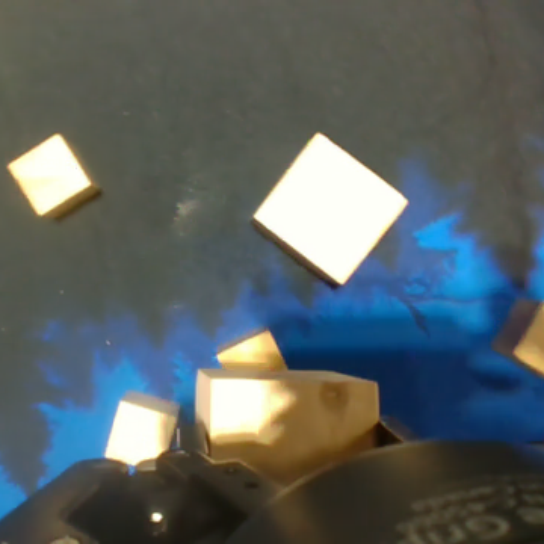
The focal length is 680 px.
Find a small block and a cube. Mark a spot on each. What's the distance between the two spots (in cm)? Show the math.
Small block: pixel (254, 354), depth ≈ 33.6 cm
Cube: pixel (543, 339), depth ≈ 32.8 cm
Difference in the image plane ≈ 13.7 cm
Depth difference = 33.6 - 32.8 = 0.8 cm
Straight-line distance = √(difference in the image plane² + depth difference²) = √(13.7² + 0.8²) = 13.7 cm
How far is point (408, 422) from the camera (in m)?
0.361
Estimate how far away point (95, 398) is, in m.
0.371
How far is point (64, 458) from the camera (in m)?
0.373
